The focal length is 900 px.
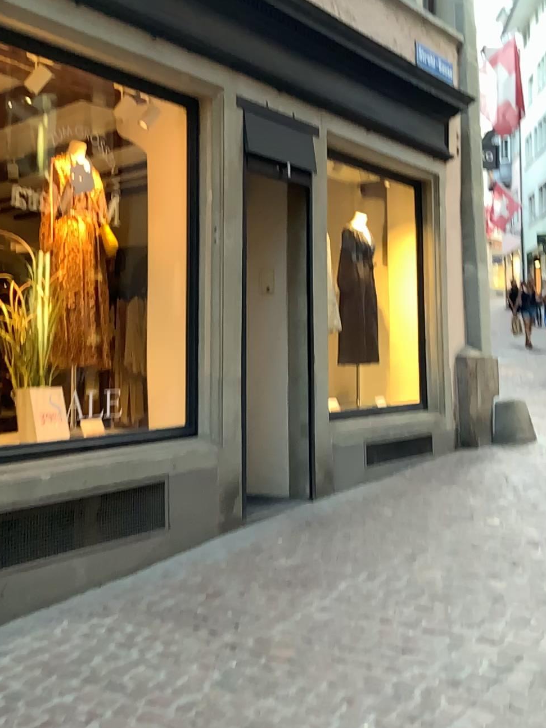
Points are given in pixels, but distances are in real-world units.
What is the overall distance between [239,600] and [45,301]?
188 centimetres

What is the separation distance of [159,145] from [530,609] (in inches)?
115

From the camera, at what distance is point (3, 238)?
4696mm

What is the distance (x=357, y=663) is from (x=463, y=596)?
2.94ft

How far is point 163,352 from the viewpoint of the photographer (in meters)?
4.80

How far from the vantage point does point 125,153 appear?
473 cm

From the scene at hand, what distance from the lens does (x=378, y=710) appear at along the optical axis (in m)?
2.97

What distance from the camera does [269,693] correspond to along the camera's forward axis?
3.12 m

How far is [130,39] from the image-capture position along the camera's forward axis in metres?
4.42

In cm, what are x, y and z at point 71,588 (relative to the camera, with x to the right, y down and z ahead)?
(-93, 103, 424)

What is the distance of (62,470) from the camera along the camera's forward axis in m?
4.22

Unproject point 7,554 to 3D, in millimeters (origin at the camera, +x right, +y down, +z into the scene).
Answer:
(-1146, 820, 3968)

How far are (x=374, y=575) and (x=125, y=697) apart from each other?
1.64 metres

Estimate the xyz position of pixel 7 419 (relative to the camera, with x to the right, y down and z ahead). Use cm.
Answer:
(-133, 28, 456)

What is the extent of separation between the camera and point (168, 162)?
4.76 metres

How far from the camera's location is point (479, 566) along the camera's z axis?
4493mm

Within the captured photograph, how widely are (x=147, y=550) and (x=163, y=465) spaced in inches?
17.1
